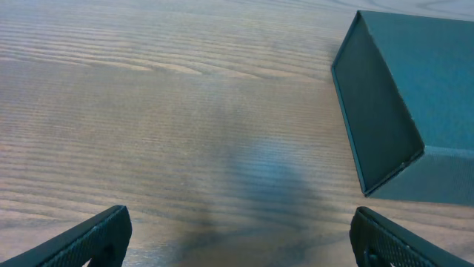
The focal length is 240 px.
L/R offset to the box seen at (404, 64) from the tips in centimeters?
14.4 centimetres to the right

After going 7 centimetres forward, am I still short of the box? (yes/no)
yes

